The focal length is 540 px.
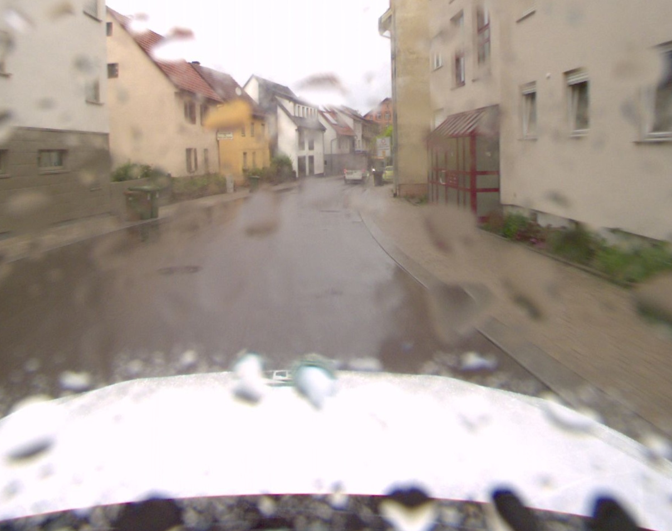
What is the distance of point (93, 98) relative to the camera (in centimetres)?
1714

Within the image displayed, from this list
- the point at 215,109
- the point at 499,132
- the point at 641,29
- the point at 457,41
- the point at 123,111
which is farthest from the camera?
the point at 215,109

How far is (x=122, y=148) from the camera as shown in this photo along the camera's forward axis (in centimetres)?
2719

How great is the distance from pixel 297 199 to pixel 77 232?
44.2 feet

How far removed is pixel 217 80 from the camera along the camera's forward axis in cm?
4117

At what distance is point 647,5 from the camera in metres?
7.90

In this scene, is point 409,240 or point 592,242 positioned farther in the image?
point 409,240

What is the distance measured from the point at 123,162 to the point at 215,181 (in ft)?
19.5

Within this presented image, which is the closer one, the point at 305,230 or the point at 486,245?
the point at 486,245

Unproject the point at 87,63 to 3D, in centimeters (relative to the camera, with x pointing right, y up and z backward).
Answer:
(-826, 652, -1627)

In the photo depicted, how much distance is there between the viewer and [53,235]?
12.7 meters

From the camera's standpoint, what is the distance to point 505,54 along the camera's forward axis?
506 inches

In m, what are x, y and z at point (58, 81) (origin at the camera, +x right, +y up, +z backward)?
(-8.07, 5.16, -14.22)

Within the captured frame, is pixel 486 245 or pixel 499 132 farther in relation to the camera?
pixel 499 132

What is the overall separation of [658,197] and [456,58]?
33.3 ft

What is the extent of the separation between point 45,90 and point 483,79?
1192cm

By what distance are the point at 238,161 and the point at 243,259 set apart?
32475mm

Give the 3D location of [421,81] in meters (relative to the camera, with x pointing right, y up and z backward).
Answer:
(4.02, 8.69, -25.30)

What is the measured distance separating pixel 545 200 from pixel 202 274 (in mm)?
7588

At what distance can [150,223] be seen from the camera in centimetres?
1633

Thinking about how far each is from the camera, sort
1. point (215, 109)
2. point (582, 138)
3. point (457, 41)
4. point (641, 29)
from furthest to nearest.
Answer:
point (215, 109), point (457, 41), point (582, 138), point (641, 29)

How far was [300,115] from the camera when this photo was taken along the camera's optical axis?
57918 millimetres

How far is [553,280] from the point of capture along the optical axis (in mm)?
7133
